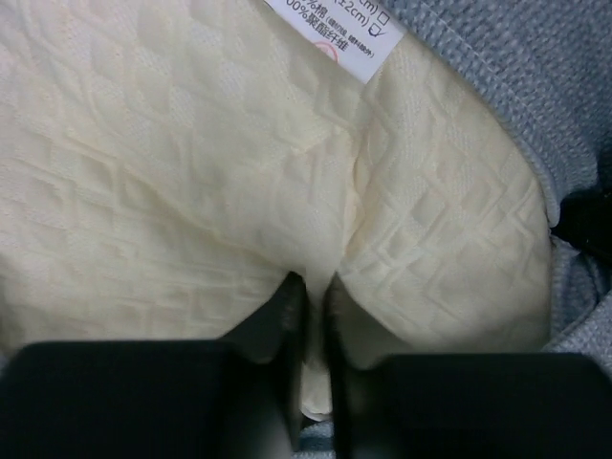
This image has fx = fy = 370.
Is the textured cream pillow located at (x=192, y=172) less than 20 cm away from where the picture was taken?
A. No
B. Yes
B. Yes
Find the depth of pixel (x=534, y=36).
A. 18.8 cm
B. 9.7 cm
B. 9.7 cm
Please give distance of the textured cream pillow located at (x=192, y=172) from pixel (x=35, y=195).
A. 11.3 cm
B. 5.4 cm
B. 5.4 cm
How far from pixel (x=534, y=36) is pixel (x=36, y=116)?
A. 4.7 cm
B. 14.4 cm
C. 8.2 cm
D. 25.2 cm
B. 14.4 cm
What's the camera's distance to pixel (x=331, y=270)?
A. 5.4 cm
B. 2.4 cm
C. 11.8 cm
C. 11.8 cm
